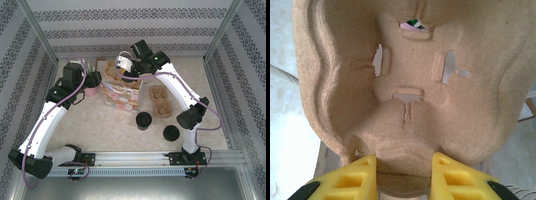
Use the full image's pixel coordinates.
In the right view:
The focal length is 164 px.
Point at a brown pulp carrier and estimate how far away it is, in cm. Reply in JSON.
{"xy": [407, 83], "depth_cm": 10.3}
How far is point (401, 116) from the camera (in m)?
0.096
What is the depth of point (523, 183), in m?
0.385
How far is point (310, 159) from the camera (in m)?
0.341
